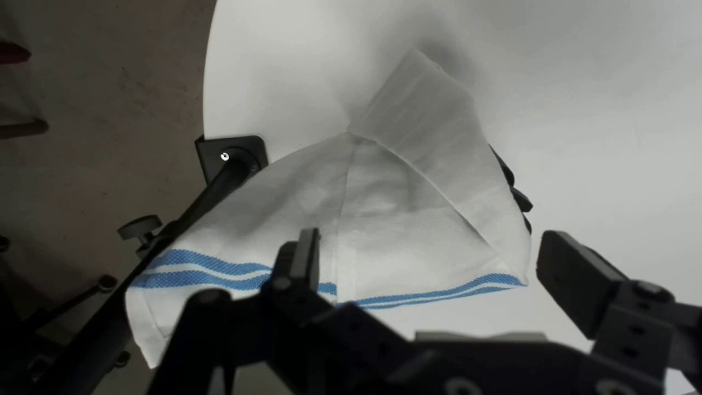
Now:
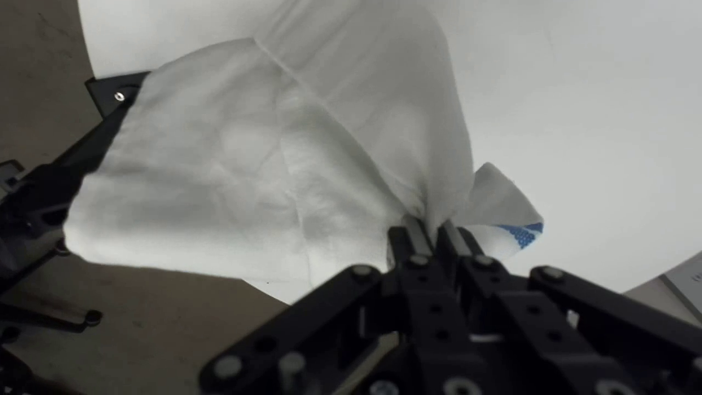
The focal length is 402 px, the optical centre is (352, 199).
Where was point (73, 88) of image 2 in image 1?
[140, 134]
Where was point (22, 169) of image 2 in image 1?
[160, 224]
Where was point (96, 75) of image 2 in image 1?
[206, 136]
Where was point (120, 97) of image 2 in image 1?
[226, 157]
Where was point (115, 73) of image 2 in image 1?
[223, 135]
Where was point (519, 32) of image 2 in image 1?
[607, 119]
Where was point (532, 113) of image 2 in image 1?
[615, 194]
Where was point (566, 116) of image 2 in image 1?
[648, 198]
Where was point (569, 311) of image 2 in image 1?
on the gripper
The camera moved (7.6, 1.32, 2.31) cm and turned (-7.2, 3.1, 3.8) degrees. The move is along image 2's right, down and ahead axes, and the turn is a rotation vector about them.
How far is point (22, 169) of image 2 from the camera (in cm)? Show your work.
In image 1: (160, 224)
Lens distortion: small
With the camera's turn undone = (160, 224) rotated by (7.2, -3.1, -3.8) degrees = (133, 187)
Disparity in x = 133 − 22 = 111 px
Pixels from centre = 133 − 352 = -219 px
Depth = (focal length × move right − pixels from centre × move ahead) ÷ disparity = (402 × 7.6 − (-219) × 2.31) ÷ 111 = (3055.2 − (-505.89)) ÷ 111 = 3561.09 ÷ 111 = 32.1 cm
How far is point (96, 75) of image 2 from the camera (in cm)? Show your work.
In image 1: (206, 136)
Lens distortion: small
With the camera's turn undone = (206, 136) rotated by (7.2, -3.1, -3.8) degrees = (171, 92)
Disparity in x = 171 − 96 = 75 px
Pixels from centre = 171 − 352 = -181 px
Depth = (focal length × move right − pixels from centre × move ahead) ÷ disparity = (402 × 7.6 − (-181) × 2.31) ÷ 75 = (3055.2 − (-418.11)) ÷ 75 = 3473.31 ÷ 75 = 46.3 cm
